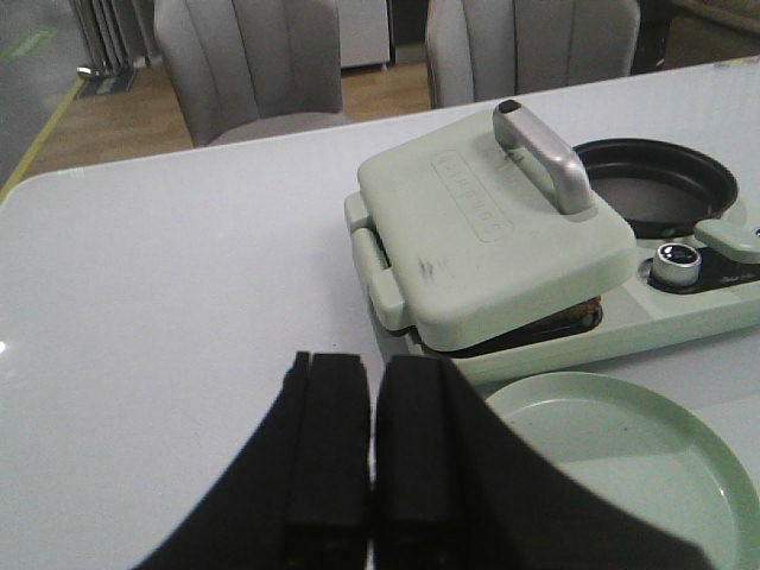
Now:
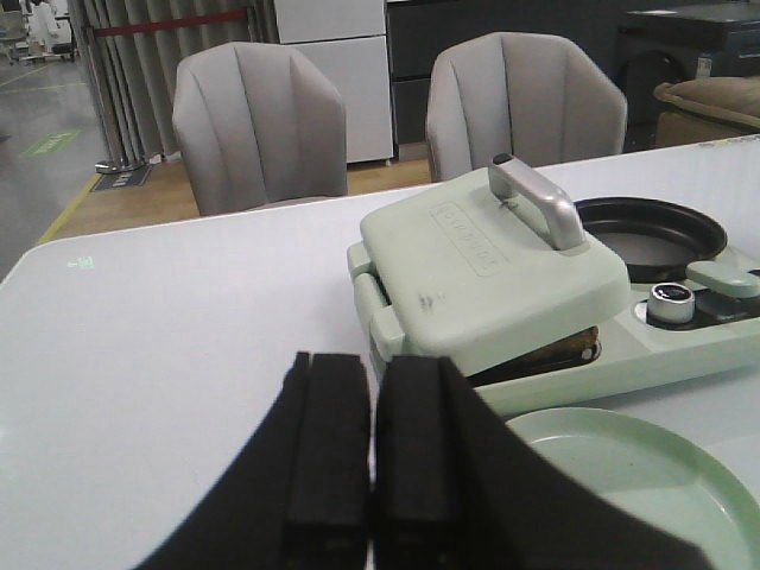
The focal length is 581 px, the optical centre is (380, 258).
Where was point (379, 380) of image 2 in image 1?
[378, 337]
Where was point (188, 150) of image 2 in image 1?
[172, 63]
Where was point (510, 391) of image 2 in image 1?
[509, 359]
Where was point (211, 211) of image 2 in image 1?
[201, 131]
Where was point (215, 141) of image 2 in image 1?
[201, 52]
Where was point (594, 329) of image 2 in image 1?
[597, 298]
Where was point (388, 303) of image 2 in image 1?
[388, 264]
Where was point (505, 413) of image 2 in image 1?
[503, 380]
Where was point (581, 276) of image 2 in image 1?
[587, 246]
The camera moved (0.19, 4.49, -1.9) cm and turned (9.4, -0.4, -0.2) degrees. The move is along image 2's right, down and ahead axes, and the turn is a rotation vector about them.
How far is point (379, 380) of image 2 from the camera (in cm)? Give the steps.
In image 1: (378, 337)
Lens distortion: small
Corrected for the turn = (378, 337) rotated by (-9.4, 0.4, 0.2) degrees = (382, 437)
Parallax in y = 437 − 380 = 57 px
Pixels from centre = 437 − 258 = 179 px
Depth = (focal length × move down − pixels from centre × move ahead) / parallax = (581 × 4.49 − 179 × (-1.9)) / 57 = (2608.69 − (-340.1)) / 57 = 2948.79 / 57 = 51.7 cm
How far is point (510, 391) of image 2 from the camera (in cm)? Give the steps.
In image 1: (509, 359)
Lens distortion: small
Corrected for the turn = (509, 359) rotated by (-9.4, 0.4, 0.2) degrees = (518, 462)
Parallax in y = 462 − 391 = 71 px
Pixels from centre = 462 − 258 = 204 px
Depth = (focal length × move down − pixels from centre × move ahead) / parallax = (581 × 4.49 − 204 × (-1.9)) / 71 = (2608.69 − (-387.6)) / 71 = 2996.29 / 71 = 42.2 cm
